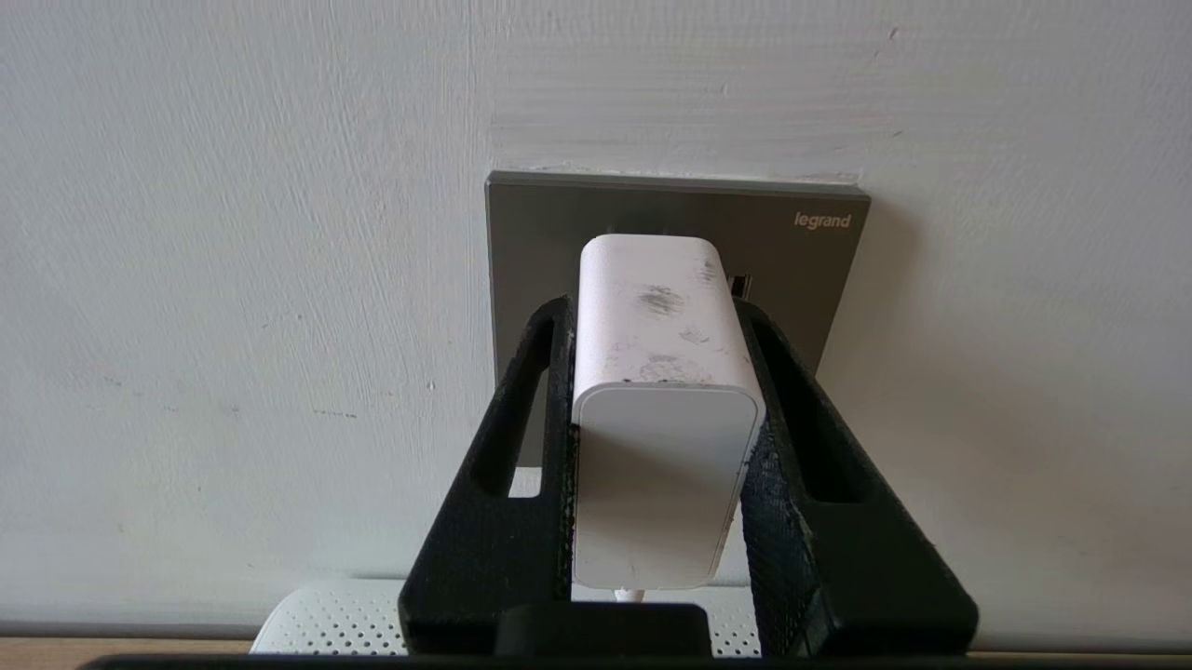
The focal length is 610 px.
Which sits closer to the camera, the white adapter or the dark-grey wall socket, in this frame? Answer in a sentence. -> In the depth comparison of the white adapter and the dark-grey wall socket, the closer one is the white adapter.
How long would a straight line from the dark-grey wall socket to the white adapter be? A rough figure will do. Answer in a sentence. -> The distance from the dark-grey wall socket to the white adapter is 59 mm.
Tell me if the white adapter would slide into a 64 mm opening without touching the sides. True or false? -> true
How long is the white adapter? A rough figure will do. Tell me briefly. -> At its longest, the white adapter measures roughly 70 mm.
